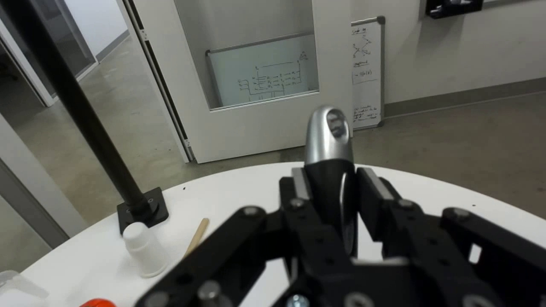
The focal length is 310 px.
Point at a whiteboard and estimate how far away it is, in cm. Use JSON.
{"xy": [262, 70], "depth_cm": 169.6}
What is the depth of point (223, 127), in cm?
177.6
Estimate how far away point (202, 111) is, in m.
1.688
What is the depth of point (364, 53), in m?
1.689
